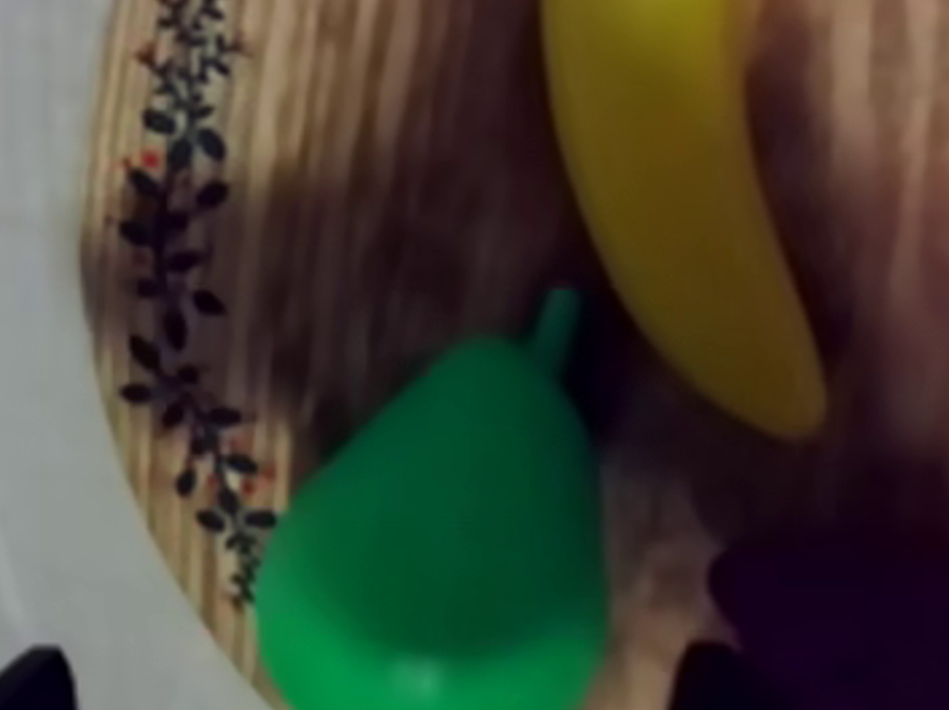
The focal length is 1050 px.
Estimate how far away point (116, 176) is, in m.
0.21
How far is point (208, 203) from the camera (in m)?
0.21
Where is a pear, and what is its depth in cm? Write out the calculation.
Position in the image: (436, 574)
Endpoints: (255, 569), (602, 523)
Size in pixels = sqrt((602 - 255)^2 + (569 - 523)^2) = 350 px
Real size: about 6.3 cm
Depth = focal length * real size / size in pixels = 1050 * 6.3 / 350 = 18.9 cm
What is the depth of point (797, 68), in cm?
16.9
